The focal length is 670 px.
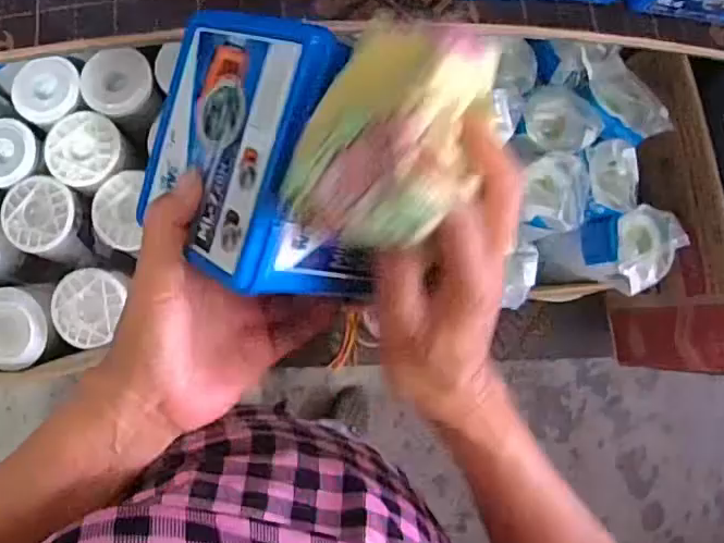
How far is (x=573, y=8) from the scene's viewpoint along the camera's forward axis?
1.306 feet

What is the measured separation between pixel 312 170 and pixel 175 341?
115 mm

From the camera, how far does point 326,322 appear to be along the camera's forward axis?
0.372 metres

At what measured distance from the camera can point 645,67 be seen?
2.143 ft

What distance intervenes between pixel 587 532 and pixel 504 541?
0.174 feet

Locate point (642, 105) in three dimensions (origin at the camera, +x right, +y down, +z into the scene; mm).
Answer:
(276, -157, 591)

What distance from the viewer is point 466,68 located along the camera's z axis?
0.864ft

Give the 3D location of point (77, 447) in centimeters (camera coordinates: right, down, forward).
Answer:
(-13.7, 8.7, 29.9)

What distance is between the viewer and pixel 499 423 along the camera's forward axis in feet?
1.131

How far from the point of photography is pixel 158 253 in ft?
0.962

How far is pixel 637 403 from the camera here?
150.5cm

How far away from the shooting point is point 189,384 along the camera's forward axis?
1.036 ft

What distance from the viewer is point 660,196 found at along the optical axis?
0.692 meters

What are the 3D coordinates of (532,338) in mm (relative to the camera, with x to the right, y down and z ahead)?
(369, 134, 1401)

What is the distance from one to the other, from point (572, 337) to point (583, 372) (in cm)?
9.5
